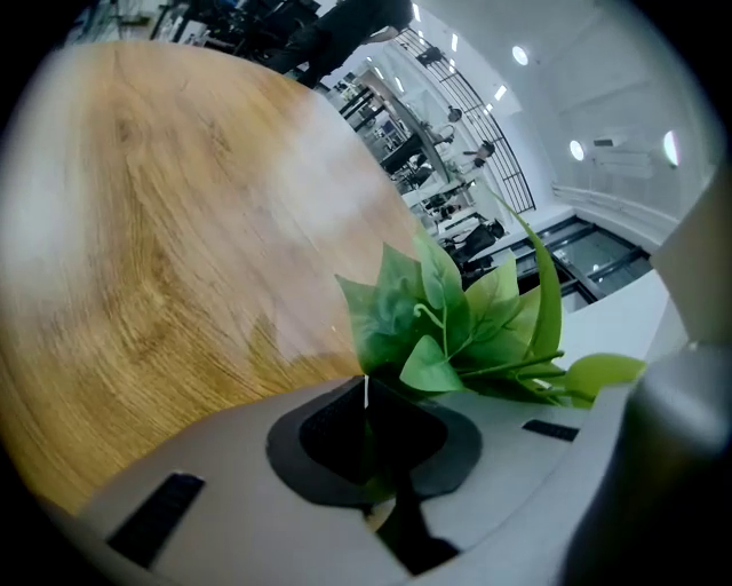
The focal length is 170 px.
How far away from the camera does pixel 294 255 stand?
0.141m

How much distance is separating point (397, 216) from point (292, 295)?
0.424 metres

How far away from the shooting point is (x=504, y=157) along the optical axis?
3515 mm

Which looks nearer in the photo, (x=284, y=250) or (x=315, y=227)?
(x=284, y=250)

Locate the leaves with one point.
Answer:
(458, 315)

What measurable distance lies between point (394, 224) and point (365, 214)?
0.438 feet

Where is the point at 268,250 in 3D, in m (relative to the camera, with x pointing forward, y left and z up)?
(0.123, 0.076, 0.033)

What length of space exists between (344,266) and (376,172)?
0.489 meters

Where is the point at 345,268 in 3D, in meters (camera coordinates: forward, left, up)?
(0.194, 0.023, 0.027)

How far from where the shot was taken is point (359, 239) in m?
0.247

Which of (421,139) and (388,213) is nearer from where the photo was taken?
(388,213)

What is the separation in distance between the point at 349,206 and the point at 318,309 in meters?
0.192

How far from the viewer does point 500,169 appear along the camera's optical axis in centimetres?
373.1

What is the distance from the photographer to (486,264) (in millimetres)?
4233

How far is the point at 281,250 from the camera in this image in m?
0.133

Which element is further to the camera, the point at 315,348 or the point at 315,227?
the point at 315,227

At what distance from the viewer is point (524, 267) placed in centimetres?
333.9

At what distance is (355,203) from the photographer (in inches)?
11.22
